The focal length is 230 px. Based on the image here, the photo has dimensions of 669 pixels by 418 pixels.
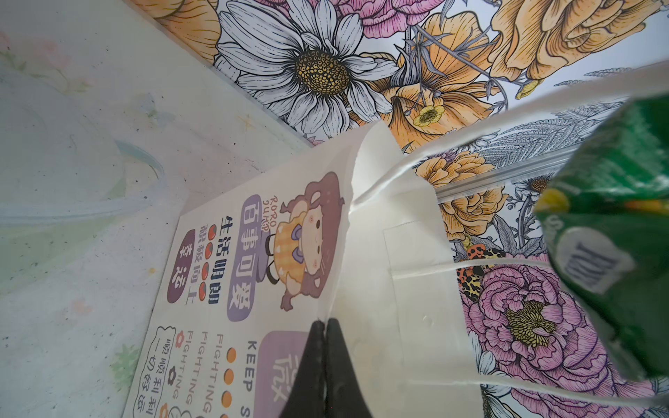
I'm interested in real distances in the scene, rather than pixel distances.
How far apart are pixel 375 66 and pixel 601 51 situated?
1.271 ft

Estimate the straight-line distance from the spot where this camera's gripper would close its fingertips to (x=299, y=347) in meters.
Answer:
0.02

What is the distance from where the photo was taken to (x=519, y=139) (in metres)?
0.59

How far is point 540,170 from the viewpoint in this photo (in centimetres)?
64.8

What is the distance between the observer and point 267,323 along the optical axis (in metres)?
0.13

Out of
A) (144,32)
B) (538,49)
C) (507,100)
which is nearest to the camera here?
(144,32)

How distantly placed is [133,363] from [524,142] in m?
0.84

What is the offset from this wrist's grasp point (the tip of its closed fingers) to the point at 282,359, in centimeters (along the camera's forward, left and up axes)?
(1.8, 2.0, -1.9)

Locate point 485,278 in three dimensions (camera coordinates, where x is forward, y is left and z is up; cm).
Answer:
(66.3, -45.0, -20.0)

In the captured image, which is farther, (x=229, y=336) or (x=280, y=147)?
(x=280, y=147)

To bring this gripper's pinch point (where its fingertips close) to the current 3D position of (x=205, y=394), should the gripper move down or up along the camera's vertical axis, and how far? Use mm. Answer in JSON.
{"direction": "down", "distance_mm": 61}

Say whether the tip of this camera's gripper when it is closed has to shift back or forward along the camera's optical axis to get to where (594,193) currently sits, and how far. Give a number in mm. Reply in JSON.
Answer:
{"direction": "back", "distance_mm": 18}

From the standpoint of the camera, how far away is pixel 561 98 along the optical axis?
0.276 ft

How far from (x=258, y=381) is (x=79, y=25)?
0.40 metres

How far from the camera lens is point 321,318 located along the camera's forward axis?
98 millimetres

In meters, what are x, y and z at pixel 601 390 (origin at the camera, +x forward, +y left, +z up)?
(0.488, -0.571, -0.365)

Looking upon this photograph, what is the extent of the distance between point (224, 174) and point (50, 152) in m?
0.18

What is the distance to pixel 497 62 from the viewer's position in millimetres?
420

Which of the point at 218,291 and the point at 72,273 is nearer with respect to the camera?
the point at 218,291

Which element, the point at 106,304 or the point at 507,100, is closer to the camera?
the point at 106,304

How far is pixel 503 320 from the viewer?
0.61m

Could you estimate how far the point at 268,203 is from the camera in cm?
16.5

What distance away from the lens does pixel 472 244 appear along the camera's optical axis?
2.324 ft

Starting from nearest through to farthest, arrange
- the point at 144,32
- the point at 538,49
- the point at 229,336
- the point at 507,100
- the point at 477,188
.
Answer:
the point at 229,336
the point at 144,32
the point at 538,49
the point at 507,100
the point at 477,188

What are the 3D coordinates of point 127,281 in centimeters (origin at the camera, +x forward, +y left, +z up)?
(24.2, 20.4, -7.6)

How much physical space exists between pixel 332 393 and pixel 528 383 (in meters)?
0.75

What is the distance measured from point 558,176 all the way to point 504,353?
723mm
